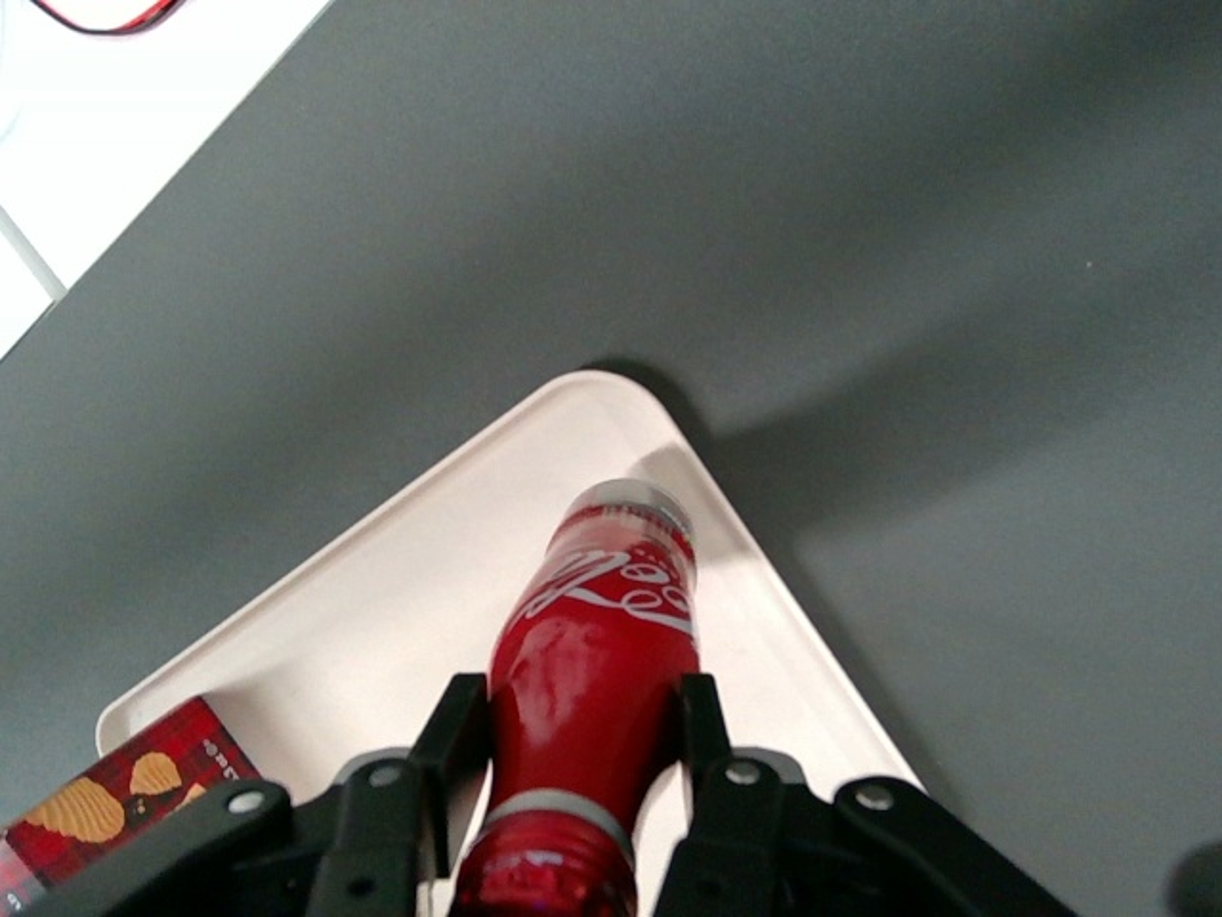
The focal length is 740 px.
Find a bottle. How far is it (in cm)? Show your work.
Position in the image: (596, 648)
Opposite edges: (490, 689), (677, 720)
Span in pixels = √((677 − 490)² + (720 − 689)²) = 190 px
Physical span ≈ 3.5 cm
Distance from the camera = focal length × physical span / span in pixels = 740 × 3.5 / 190 = 13.6 cm
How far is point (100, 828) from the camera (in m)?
0.308
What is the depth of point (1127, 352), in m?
0.235
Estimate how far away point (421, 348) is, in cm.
29.3
